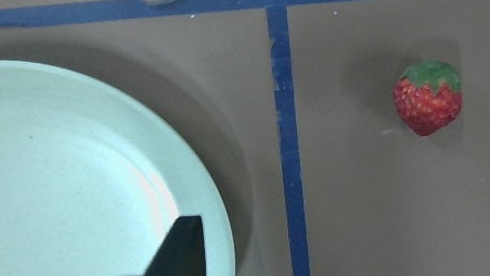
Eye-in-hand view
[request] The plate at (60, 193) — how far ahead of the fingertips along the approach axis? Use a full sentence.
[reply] The fingertips would draw even with the plate at (60, 193) after a forward move of 8.9 cm.
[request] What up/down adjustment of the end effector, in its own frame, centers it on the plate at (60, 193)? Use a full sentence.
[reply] The TCP, moving up or down in the tool frame to center on the plate at (60, 193), needs to go 2.6 cm down.
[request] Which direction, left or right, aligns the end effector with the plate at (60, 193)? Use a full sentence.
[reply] With respect to the fingers, the plate at (60, 193) is located on the left.
